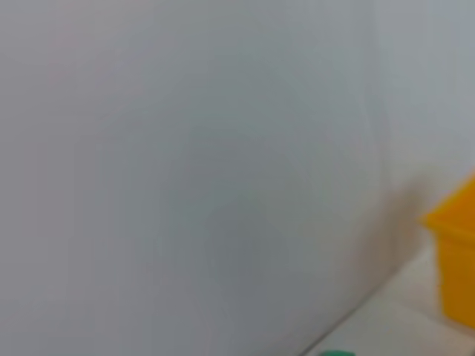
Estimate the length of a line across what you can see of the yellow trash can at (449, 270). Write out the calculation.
Actual size ~ 12.2 cm
Endpoints: (449, 196), (449, 317)
Size in pixels = 317 - 196 = 121 px
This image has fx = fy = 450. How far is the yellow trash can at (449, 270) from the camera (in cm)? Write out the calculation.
Distance = focal length * actual size / size in pixels = 450 * 12.2 / 121 = 45.4 cm
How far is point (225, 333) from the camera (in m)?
0.386
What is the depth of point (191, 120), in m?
0.315
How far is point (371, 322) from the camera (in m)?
0.467
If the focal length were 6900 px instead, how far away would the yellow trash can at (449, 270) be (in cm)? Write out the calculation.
Distance = focal length * actual size / size in pixels = 6900 * 12.2 / 121 = 695.7 cm
